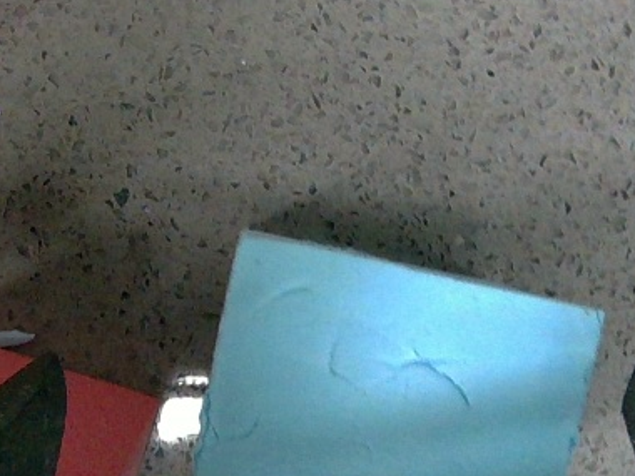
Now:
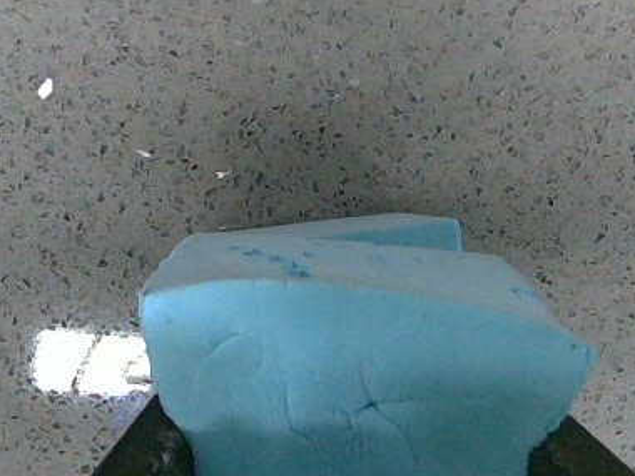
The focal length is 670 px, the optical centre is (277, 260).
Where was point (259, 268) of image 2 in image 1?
moved
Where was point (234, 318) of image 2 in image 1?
moved
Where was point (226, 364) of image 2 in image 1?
moved
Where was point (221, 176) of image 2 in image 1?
out of view
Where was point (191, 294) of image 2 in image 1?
moved
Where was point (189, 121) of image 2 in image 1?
out of view
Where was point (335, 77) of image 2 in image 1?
out of view
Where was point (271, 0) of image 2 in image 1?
out of view
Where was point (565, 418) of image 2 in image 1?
on the gripper
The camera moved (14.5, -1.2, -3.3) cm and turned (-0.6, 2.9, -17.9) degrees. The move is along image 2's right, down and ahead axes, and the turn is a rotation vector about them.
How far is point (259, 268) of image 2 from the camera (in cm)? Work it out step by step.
Match in image 1: it moved, so can't triangulate
Depth: about 8.3 cm
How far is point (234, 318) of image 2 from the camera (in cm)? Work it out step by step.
Match in image 1: it moved, so can't triangulate
Depth: about 7.9 cm
